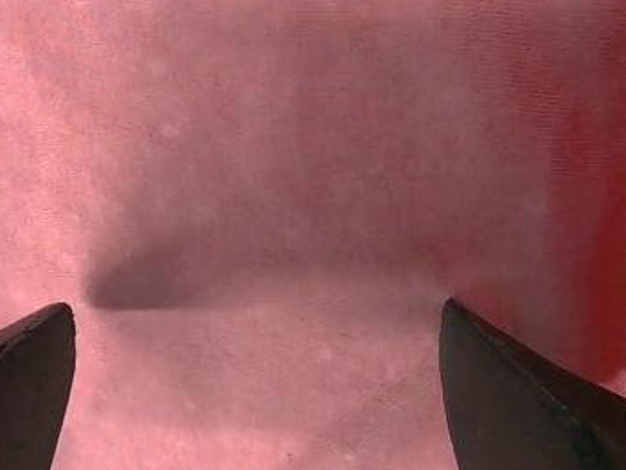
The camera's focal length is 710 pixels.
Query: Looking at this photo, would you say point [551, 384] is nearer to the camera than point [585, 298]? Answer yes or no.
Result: yes
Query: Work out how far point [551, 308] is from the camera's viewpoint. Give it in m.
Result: about 0.148 metres
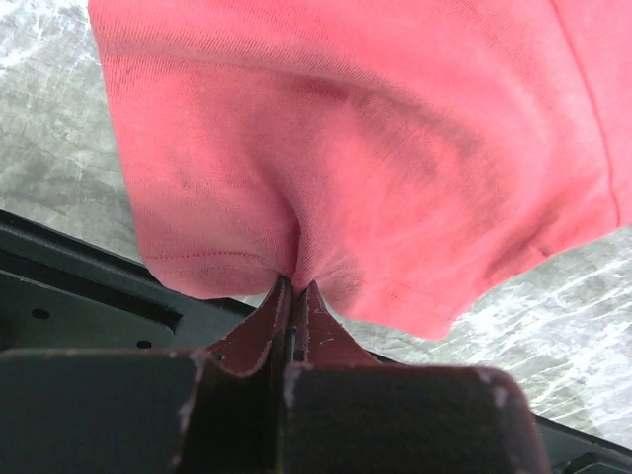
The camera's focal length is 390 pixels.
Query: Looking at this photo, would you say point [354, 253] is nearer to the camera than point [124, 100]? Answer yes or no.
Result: no
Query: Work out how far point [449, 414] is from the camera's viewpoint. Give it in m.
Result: about 0.031 metres
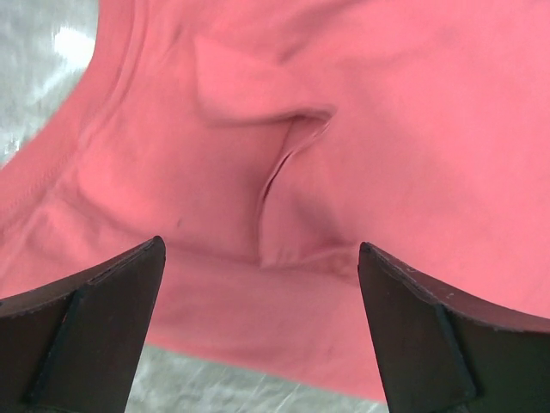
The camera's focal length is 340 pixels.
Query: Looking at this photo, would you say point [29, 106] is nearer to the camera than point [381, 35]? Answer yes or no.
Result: yes
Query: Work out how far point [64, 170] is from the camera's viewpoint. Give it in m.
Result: about 0.196 metres
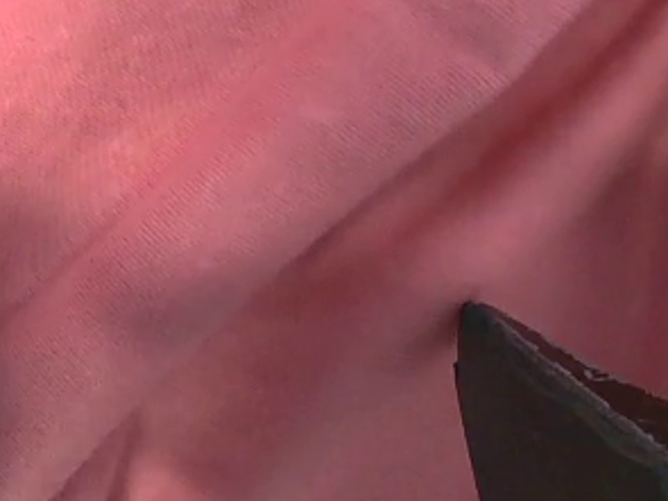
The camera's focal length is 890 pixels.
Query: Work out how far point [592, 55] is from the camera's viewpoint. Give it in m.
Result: about 0.145 metres
